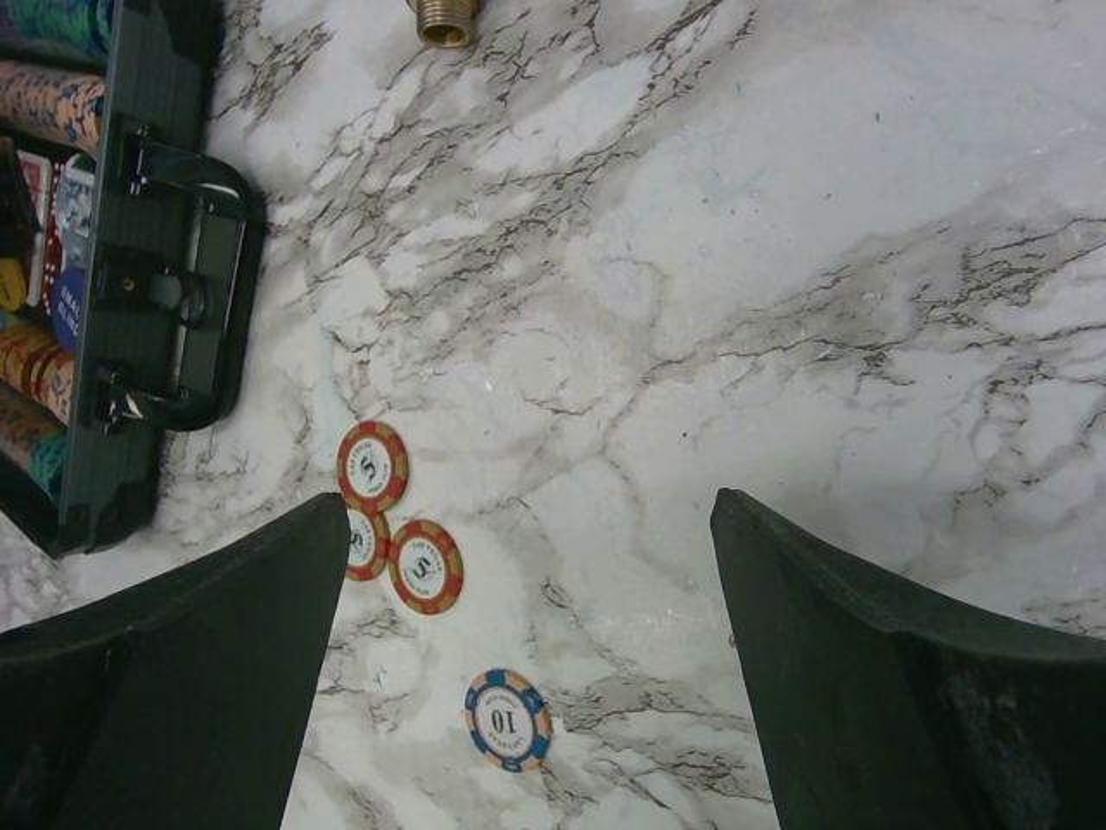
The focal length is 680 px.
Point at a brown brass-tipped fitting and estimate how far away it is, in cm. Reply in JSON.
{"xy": [446, 26], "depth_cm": 25.3}
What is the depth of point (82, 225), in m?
0.360
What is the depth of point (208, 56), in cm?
34.1
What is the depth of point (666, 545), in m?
0.229
